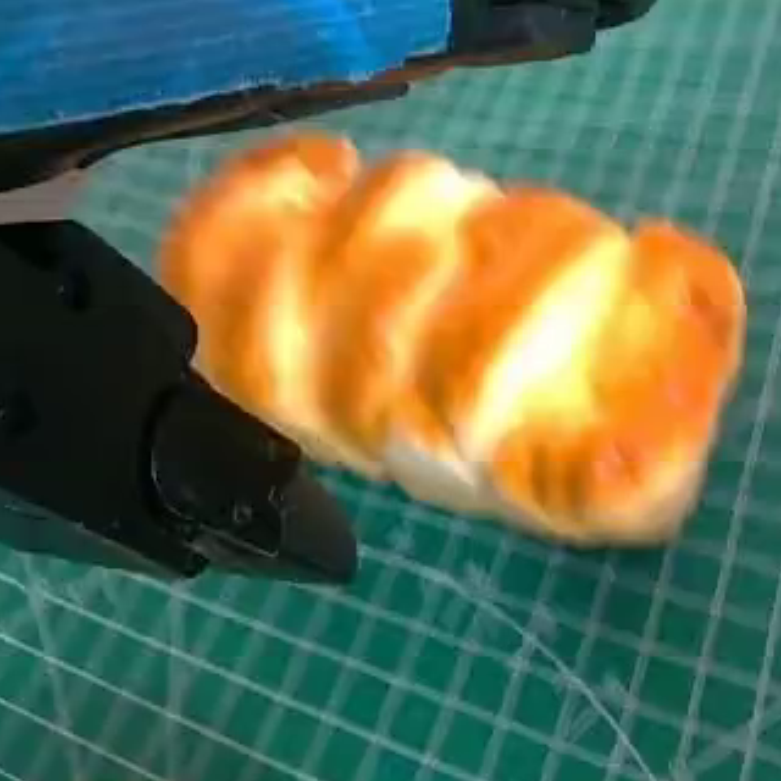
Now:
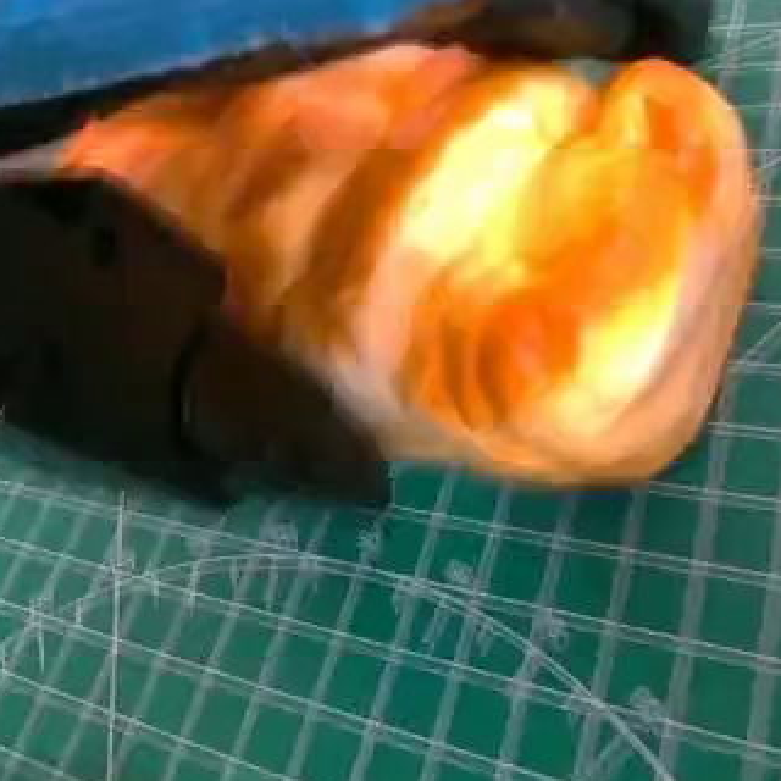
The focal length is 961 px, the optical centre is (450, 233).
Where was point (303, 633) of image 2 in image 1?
[342, 603]
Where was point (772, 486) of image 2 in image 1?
[722, 540]
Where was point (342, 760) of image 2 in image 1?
[373, 704]
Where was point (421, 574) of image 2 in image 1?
[442, 568]
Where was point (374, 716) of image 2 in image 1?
[400, 673]
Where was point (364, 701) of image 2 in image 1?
[392, 661]
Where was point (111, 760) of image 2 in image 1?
[173, 685]
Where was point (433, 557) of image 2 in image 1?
[453, 556]
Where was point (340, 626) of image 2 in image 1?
[373, 601]
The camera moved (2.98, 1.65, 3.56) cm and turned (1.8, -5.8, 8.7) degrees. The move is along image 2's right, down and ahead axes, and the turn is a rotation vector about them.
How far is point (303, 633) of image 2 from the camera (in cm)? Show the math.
Match in image 1: (342, 603)
Lens distortion: small
Without the rotation = (342, 603) rotated by (-1.8, 5.8, -8.7) degrees = (499, 642)
Disparity in x = 499 − 303 = 196 px
Pixels from centre = 499 − 450 = 49 px
Depth = (focal length × move right − pixels from centre × move ahead) / disparity = (961 × 2.98 − 49 × 3.56) / 196 = (2863.78 − 174.44) / 196 = 2689.34 / 196 = 13.7 cm
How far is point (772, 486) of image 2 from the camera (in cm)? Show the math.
Match in image 1: (722, 540)
Lens distortion: small
Without the rotation = (722, 540) rotated by (-1.8, 5.8, -8.7) degrees = (882, 531)
Disparity in x = 882 − 772 = 110 px
Pixels from centre = 882 − 450 = 432 px
Depth = (focal length × move right − pixels from centre × move ahead) / disparity = (961 × 2.98 − 432 × 3.56) / 110 = (2863.78 − 1537.92) / 110 = 1325.86 / 110 = 12.1 cm
